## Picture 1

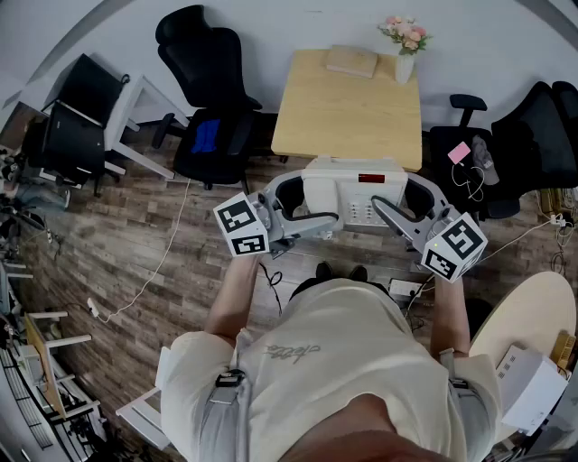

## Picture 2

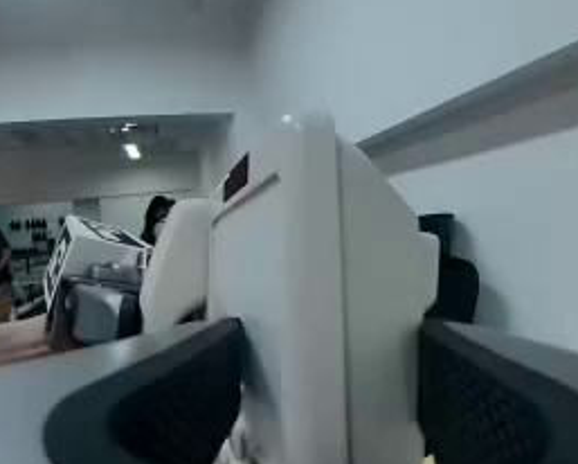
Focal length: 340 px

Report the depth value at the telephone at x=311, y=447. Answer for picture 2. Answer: Approximately 77 millimeters
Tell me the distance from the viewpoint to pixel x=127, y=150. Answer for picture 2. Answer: Approximately 4899 millimeters
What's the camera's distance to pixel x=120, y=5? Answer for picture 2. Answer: Approximately 2689 millimeters
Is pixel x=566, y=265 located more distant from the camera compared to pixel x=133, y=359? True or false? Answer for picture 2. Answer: True
